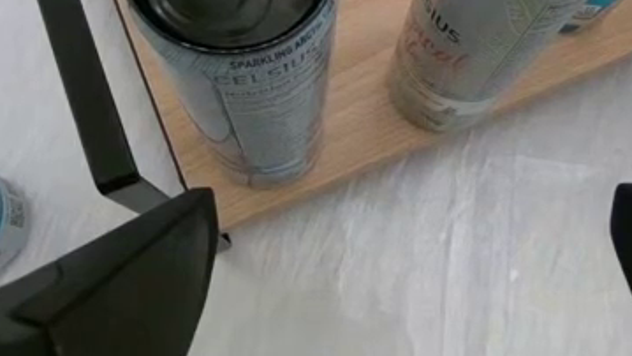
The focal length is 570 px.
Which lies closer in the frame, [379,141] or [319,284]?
[379,141]

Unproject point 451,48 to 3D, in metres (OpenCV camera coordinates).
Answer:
(0.053, -0.050, 0.215)

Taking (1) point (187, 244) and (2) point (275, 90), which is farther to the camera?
(2) point (275, 90)

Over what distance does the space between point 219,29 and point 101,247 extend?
0.251 ft

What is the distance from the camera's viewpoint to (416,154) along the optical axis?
33.9cm

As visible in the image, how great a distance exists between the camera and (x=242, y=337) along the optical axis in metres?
0.32

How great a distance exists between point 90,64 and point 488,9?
12.3 cm

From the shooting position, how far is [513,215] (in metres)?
0.33

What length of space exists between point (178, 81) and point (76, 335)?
10.9cm

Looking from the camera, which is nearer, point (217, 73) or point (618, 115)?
point (217, 73)

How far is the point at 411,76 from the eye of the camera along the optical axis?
0.854 feet

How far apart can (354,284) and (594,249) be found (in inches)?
5.60

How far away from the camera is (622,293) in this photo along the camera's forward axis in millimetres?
321

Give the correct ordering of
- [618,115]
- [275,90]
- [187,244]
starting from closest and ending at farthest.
1. [187,244]
2. [275,90]
3. [618,115]

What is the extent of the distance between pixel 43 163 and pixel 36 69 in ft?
0.19

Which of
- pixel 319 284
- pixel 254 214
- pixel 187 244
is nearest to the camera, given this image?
pixel 187 244

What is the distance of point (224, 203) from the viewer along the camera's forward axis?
289 millimetres

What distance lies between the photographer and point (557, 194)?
1.097 feet

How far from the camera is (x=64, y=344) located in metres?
0.06

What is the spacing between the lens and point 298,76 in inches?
6.38

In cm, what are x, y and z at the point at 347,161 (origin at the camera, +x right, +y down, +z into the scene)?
(1.7, -0.9, 28.9)

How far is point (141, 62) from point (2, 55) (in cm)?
10.9

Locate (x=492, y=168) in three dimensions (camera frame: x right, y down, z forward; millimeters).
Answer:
(106, -6, 338)
